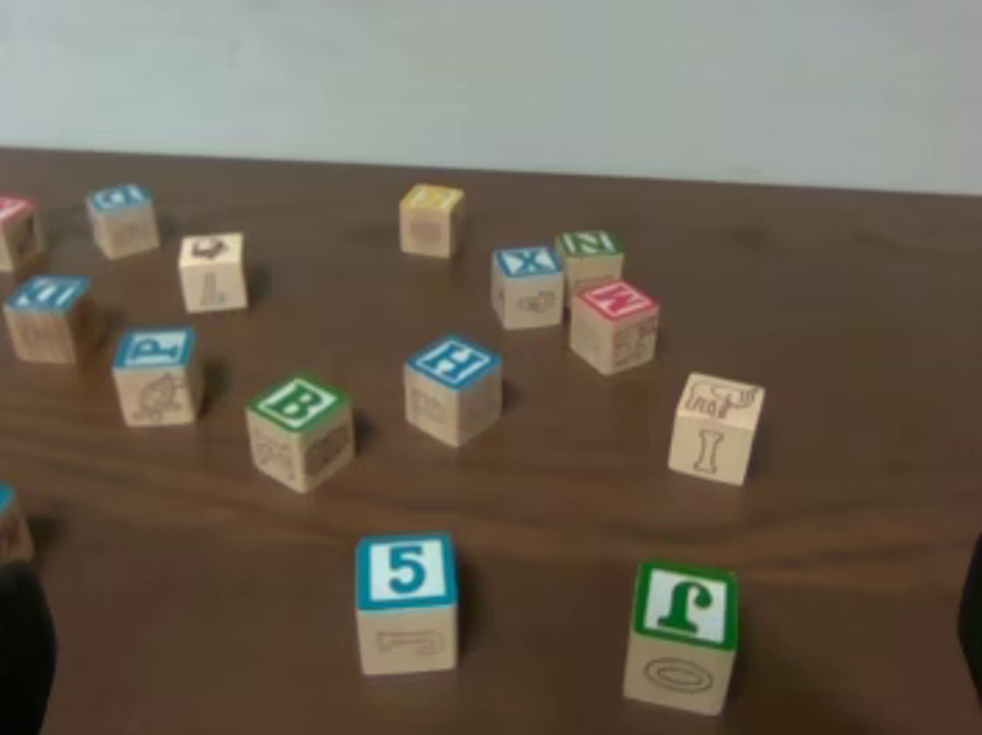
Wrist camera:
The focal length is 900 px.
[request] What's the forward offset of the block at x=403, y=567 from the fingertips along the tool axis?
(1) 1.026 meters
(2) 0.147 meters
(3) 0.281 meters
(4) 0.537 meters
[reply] (2)
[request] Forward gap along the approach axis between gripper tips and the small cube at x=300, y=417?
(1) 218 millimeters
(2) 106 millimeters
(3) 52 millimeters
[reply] (1)
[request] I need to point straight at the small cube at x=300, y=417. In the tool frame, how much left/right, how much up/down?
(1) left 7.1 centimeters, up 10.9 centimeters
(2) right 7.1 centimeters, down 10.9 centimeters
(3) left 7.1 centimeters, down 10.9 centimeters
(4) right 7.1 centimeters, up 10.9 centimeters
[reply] (3)
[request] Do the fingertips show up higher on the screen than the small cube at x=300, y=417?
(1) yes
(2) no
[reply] (2)
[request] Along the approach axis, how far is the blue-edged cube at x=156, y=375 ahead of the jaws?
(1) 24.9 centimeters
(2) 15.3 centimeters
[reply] (1)
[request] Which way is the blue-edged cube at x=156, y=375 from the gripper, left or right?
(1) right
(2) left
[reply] (2)
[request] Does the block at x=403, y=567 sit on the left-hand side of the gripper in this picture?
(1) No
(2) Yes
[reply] (2)
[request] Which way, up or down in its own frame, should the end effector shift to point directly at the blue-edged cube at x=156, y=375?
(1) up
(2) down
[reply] (2)
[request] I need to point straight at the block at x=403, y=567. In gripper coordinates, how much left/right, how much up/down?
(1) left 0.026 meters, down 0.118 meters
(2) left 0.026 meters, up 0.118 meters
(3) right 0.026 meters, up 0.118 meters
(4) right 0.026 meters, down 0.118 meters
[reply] (1)
